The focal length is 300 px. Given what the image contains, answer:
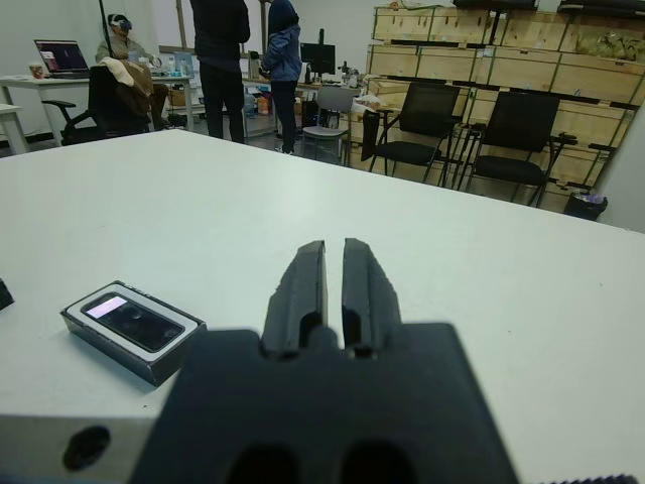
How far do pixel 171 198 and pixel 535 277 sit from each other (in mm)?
540

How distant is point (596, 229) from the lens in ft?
1.65

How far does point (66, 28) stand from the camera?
279.1 centimetres

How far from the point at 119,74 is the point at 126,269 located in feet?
6.15

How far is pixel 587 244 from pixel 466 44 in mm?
2556

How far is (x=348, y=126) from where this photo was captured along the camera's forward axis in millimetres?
2652

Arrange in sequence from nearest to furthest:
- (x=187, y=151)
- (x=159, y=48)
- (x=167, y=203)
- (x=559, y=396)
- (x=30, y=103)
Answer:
(x=559, y=396), (x=167, y=203), (x=187, y=151), (x=30, y=103), (x=159, y=48)

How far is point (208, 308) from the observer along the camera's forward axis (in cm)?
28.1

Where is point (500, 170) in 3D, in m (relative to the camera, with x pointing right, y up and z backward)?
(1.117, 0.586, -1.992)

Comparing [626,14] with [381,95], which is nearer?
[626,14]

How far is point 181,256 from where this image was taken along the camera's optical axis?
0.35 m

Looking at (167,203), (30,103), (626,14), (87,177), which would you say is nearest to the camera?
(167,203)

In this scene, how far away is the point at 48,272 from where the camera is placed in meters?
0.31

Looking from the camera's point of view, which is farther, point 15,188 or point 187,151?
point 187,151

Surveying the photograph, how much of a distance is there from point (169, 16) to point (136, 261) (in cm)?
493.6

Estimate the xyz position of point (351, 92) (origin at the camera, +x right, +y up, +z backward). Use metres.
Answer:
(0.160, 1.444, -2.591)

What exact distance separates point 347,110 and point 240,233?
101.12 inches

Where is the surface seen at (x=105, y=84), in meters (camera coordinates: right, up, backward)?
(-1.286, 0.988, -1.662)

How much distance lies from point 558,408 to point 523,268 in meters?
0.20

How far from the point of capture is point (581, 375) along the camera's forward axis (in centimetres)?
24.5

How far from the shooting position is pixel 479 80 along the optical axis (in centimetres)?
230.0

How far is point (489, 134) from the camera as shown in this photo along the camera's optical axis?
2.19 meters

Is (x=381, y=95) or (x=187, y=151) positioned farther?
(x=381, y=95)
